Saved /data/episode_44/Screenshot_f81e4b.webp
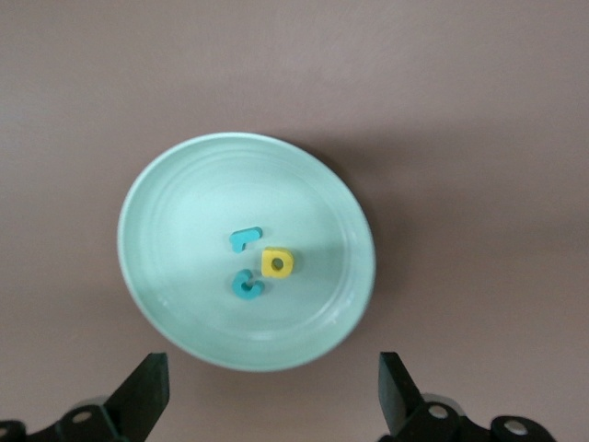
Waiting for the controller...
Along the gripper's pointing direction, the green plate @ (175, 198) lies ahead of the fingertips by 11.7 cm.
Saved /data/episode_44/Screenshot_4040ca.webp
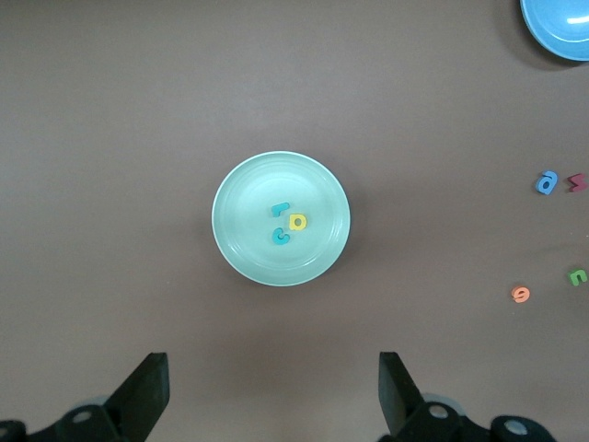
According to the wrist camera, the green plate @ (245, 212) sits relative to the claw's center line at 4.9 cm up.
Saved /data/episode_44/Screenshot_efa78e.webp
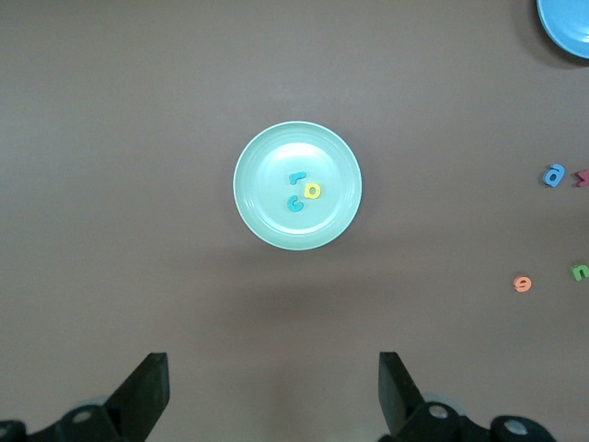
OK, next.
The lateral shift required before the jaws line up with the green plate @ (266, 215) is 4.0 cm left.
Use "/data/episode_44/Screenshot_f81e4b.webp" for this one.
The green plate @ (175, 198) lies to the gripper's left.
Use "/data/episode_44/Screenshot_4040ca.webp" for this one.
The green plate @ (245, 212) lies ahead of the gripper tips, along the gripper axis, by 36.5 cm.
